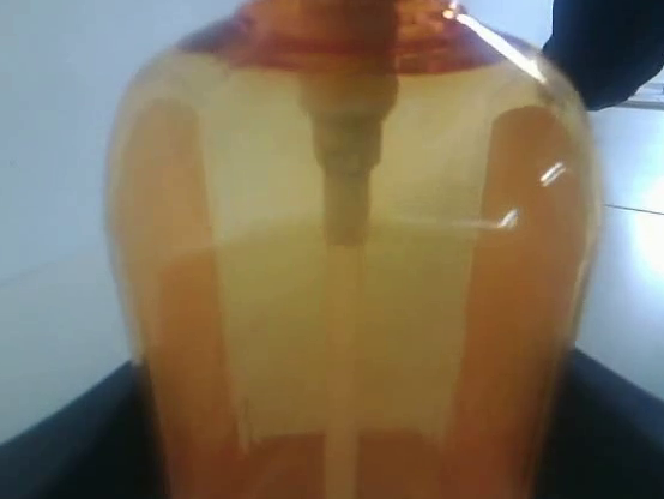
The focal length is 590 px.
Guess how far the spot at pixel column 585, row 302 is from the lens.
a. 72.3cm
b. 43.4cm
b. 43.4cm
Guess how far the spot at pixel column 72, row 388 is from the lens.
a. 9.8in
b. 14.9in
b. 14.9in
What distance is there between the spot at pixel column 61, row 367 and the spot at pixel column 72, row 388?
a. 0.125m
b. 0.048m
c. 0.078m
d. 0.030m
d. 0.030m
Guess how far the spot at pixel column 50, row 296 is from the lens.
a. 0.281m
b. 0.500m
b. 0.500m
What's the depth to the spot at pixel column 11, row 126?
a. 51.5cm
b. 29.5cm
a. 51.5cm
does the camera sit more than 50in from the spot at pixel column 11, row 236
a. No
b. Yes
a. No
